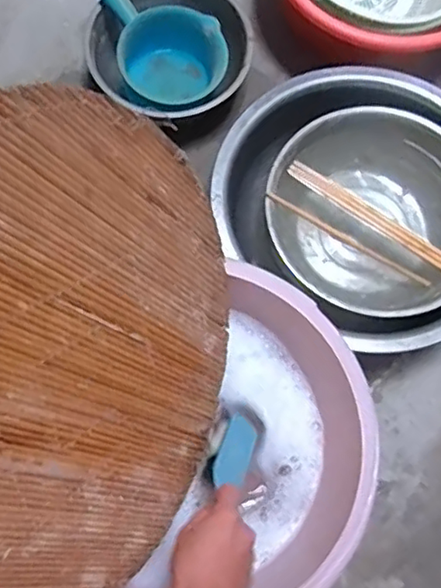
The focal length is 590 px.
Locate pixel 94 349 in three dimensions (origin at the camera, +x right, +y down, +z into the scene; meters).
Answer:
(-0.100, 0.044, 0.461)

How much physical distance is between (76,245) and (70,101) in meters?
0.099

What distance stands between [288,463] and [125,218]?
1.122 ft

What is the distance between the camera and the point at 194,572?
448 millimetres

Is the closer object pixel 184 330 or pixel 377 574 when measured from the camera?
pixel 184 330

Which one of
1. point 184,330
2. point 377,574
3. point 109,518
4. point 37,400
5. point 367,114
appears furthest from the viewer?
point 367,114

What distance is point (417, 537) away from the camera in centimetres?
70.1

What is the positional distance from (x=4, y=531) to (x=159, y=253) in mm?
252

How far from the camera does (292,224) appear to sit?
779mm

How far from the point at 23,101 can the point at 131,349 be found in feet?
0.704

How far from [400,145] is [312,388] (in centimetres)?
32.9

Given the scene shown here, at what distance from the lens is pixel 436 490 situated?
0.715 meters

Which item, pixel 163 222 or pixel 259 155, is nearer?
pixel 163 222

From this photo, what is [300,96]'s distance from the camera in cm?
75.3

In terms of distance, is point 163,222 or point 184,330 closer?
point 163,222

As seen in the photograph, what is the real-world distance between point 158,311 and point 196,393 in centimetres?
11.4

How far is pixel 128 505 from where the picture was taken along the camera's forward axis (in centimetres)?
52.4

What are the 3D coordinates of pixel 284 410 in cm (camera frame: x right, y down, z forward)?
(6.9, 13.0, 66.1)

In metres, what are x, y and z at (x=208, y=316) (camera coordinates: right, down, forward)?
(-0.014, 0.023, 0.594)

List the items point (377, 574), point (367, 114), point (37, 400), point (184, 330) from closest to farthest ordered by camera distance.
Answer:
point (37, 400), point (184, 330), point (377, 574), point (367, 114)

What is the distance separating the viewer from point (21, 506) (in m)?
0.421

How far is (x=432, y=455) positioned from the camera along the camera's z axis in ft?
2.392

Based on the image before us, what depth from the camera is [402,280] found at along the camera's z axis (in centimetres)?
78.2
